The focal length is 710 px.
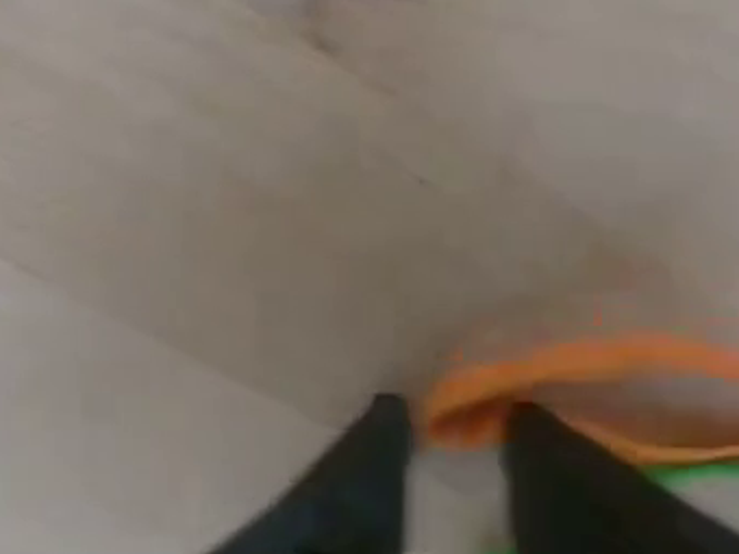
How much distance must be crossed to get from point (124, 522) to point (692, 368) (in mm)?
88

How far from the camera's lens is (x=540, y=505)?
0.086 meters

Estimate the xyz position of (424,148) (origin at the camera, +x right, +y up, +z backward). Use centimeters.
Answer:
(0.7, 1.6, -9.2)

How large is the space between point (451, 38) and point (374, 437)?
0.050m

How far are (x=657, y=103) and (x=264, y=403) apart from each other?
6.7 cm

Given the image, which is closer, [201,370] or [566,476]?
[566,476]

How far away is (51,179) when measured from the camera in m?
0.091

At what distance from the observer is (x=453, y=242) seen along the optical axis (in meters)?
0.095

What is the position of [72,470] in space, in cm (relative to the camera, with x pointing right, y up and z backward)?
(-4.3, -2.8, -10.4)

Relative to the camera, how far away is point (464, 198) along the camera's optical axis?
0.307 feet

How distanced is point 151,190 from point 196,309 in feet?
0.056

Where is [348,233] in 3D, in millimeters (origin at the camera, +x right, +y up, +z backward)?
(-3, 6, -95)

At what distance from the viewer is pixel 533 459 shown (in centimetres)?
8.7

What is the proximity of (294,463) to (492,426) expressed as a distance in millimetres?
30

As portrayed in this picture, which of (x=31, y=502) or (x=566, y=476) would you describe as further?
(x=31, y=502)

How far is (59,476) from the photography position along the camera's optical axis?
10.4 centimetres

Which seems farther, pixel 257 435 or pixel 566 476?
pixel 257 435

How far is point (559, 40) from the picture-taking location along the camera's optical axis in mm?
88

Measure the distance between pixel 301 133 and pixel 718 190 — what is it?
57 mm

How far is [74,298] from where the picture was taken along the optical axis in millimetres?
96

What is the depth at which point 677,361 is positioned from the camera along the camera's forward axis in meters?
0.101
